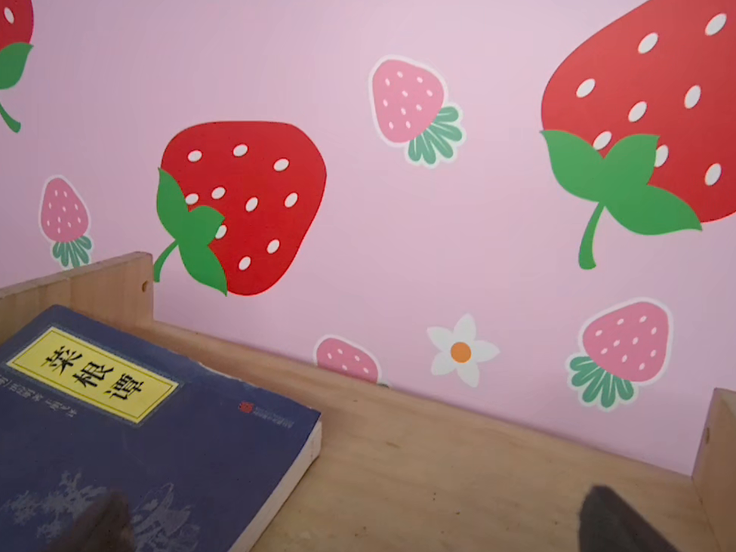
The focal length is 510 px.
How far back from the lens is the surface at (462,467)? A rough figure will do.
11 inches.
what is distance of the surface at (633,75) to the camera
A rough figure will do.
15 inches.
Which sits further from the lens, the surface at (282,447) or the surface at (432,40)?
The surface at (432,40).
